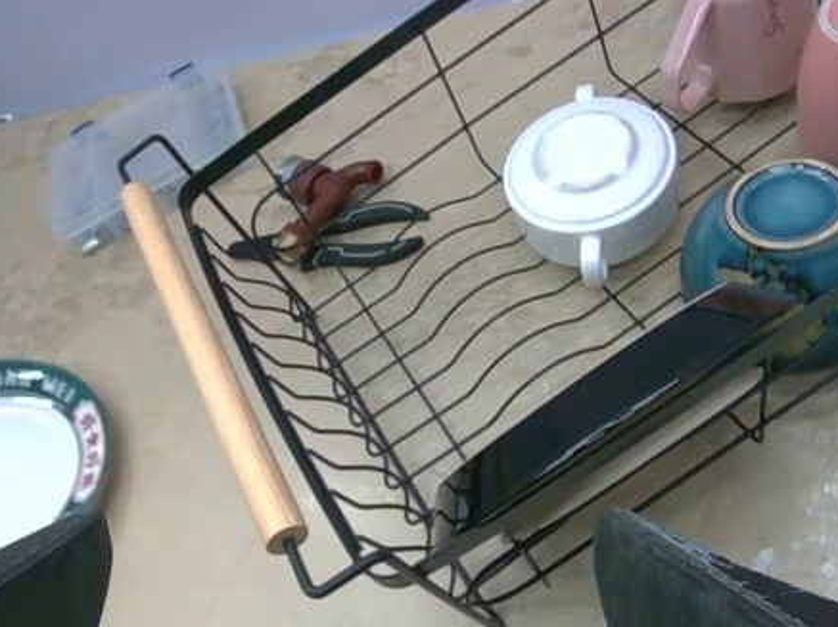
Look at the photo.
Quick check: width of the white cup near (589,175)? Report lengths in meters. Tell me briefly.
The white cup near (589,175) has a width of 0.109 m.
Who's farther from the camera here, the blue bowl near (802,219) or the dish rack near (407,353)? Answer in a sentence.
Looking at the blue bowl near (802,219) and the dish rack near (407,353), the one further back is the dish rack.
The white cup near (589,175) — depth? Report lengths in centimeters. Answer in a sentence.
Along the camera's viewing axis, the white cup near (589,175) is 50.5 cm out.
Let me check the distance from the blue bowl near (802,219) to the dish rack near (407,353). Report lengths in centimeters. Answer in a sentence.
As the crow flies, the blue bowl near (802,219) to the dish rack near (407,353) is 26.2 cm.
